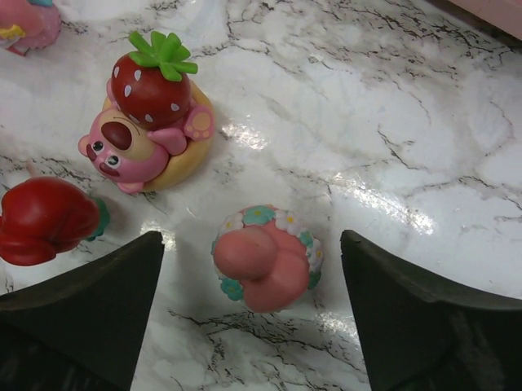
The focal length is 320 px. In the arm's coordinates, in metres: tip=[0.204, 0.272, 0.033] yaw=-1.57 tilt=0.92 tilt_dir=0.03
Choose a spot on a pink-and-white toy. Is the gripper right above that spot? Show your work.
Pink-and-white toy: at (29, 24)
Where the gripper would land: (250, 239)
Offset right in the picture ≈ -0.096 m
Offset up in the picture ≈ 0.096 m
Picture right, in the arm's axes = (cos(yaw), sin(yaw)) = (cos(-1.57), sin(-1.57)) = (0.001, -1.000)
Picture up, in the arm's axes = (-sin(yaw), cos(yaw)) = (1.000, 0.001)
Move = offset right × picture right + offset up × picture up = -0.096 × (0.001, -1.000) + 0.096 × (1.000, 0.001) = (0.096, 0.096) m
New position = tip + move = (0.204, 0.272) + (0.096, 0.096) = (0.300, 0.368) m
Distance to move = √(0.096² + 0.096²) = 0.136 m
Lined up (within 0.02 m)? 0.136 ≥ 0.02, so no
